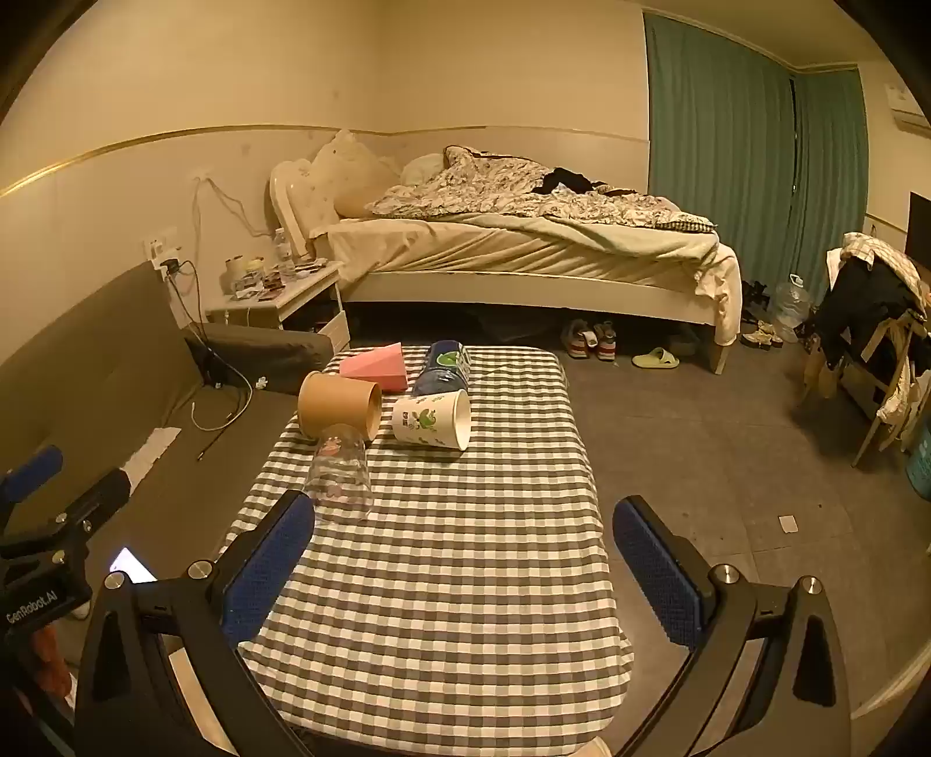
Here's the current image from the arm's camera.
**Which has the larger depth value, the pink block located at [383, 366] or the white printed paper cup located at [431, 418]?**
The farther one is the pink block.

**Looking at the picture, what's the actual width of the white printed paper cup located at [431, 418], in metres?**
Something like 0.057 m.

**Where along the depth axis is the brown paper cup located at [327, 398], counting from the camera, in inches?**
Around 15.6 in.

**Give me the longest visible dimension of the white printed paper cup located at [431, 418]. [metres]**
Best guess, 0.094 m.

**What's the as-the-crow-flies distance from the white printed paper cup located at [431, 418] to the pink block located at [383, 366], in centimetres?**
Estimated: 14.5 cm.

